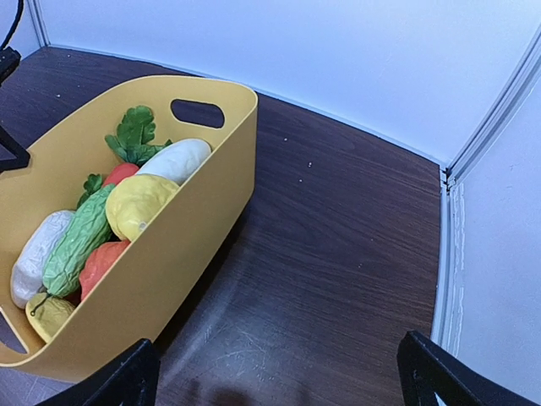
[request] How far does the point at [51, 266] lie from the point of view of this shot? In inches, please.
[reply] Roughly 7.8 inches.
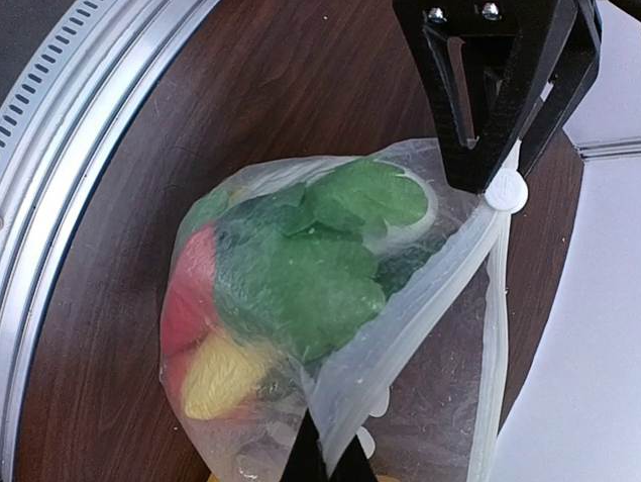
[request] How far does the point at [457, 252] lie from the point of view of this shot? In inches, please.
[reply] Roughly 3.9 inches.
